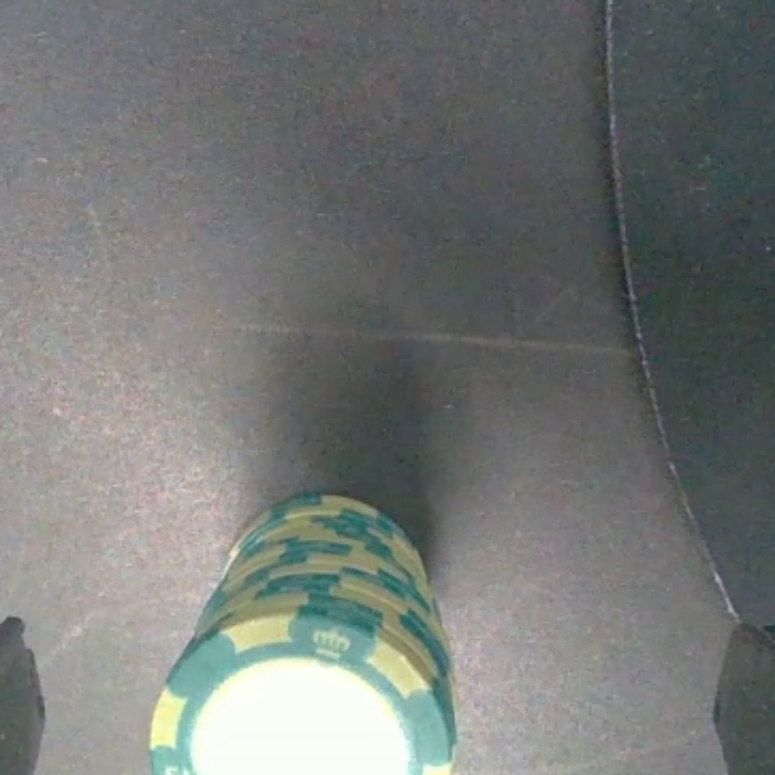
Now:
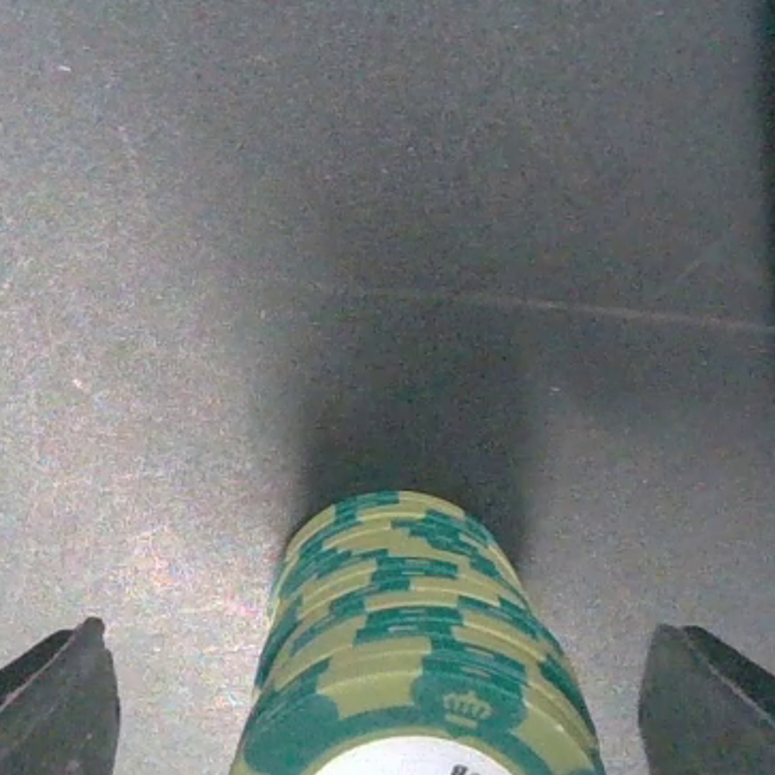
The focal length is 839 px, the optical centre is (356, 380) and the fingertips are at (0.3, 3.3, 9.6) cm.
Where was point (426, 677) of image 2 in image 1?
[300, 620]
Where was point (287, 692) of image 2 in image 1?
[200, 638]
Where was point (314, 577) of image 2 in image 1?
[241, 560]
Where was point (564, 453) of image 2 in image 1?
[461, 460]
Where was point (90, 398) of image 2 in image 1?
[68, 423]
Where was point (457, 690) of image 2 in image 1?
[324, 629]
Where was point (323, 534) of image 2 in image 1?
[258, 531]
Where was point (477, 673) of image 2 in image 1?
[340, 617]
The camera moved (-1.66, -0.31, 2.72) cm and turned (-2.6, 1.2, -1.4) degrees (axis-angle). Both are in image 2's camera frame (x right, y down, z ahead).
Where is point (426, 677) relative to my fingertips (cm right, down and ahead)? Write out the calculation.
Same point in image 1: (300, 620)
Lens distortion: small
Without the rotation = (300, 620) rotated by (2.6, -1.2, 1.4) degrees = (278, 578)
Parallax in x = 278 − 426 = -148 px
Pixels from centre = 278 − 356 = -78 px
Depth = (focal length × move right − pixels from centre × move ahead) ÷ parallax = (839 × (-1.66) − (-78) × 2.72) ÷ (-148) = (-1392.74 − (-212.16)) ÷ (-148) = -1180.58 ÷ (-148) = 8.0 cm
Right of the camera = (x − centre x) × depth ÷ focal length = (426 − 356) × 8.0 ÷ 839 = 0.7 cm
Down from the camera = (y − centre y) × depth ÷ focal length = (677 − 380) × 8.0 ÷ 839 = 2.8 cm
From the fingertips = (right, down, depth) − fingertips = (0.7, 2.8, 8.0) − (0.3, 3.3, 9.6) = (0.4, -0.5, -1.6) cm
Between the fingers? maybe
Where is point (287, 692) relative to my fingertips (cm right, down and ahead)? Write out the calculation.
Same point in image 1: (200, 638)
Lens distortion: small
Without the rotation = (200, 638) rotated by (2.6, -1.2, 1.4) degrees = (178, 594)
Parallax in x = 178 − 287 = -109 px
Pixels from centre = 178 − 356 = -178 px
Depth = (focal length × move right − pixels from centre × move ahead) ÷ parallax = (839 × (-1.66) − (-178) × 2.72) ÷ (-109) = (-1392.74 − (-484.16)) ÷ (-109) = -908.58 ÷ (-109) = 8.3 cm
Right of the camera = (x − centre x) × depth ÷ focal length = (287 − 356) × 8.3 ÷ 839 = -0.7 cm
Down from the camera = (y − centre y) × depth ÷ focal length = (692 − 380) × 8.3 ÷ 839 = 3.1 cm
From the fingertips = (right, down, depth) − fingertips = (-0.7, 3.1, 8.3) − (0.3, 3.3, 9.6) = (-1.0, -0.2, -1.3) cm
Between the fingers? yes
